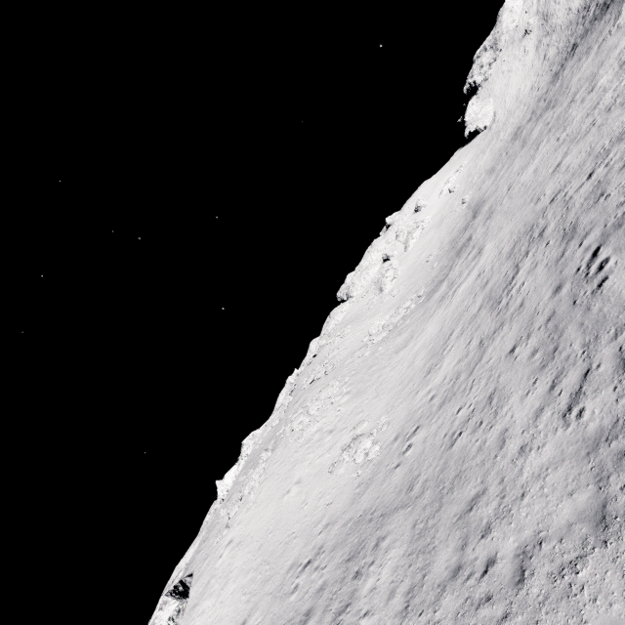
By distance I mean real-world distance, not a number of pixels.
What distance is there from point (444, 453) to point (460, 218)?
50102 millimetres

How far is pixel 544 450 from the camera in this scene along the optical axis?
28.4 feet

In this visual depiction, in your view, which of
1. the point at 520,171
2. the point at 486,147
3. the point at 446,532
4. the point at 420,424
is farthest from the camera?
the point at 486,147

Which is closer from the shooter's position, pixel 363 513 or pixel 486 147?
pixel 363 513

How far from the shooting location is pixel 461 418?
13.7m

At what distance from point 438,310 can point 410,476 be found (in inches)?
686

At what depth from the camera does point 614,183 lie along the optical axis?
14422 millimetres

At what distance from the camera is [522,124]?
53.5 m

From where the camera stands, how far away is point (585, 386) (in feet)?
28.9

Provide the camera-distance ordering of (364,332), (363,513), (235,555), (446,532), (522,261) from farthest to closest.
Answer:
(364,332) → (235,555) → (522,261) → (363,513) → (446,532)

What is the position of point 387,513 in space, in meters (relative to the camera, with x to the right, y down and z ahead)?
(3.28, 8.80, 13.71)

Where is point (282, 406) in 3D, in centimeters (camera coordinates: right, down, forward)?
(-429, 1358, 4503)

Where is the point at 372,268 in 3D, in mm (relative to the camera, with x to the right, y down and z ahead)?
(15075, -11153, 78438)

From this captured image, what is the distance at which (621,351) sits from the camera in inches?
331

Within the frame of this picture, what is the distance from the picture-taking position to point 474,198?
5381cm

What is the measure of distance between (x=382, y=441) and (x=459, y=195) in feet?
202

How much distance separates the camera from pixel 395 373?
2562cm

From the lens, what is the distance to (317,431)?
28.7 metres

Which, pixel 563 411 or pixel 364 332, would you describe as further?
pixel 364 332

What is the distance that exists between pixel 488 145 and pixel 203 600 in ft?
285

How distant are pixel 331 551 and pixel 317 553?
1319 millimetres

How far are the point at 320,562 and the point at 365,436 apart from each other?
761cm

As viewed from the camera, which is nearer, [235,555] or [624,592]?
[624,592]
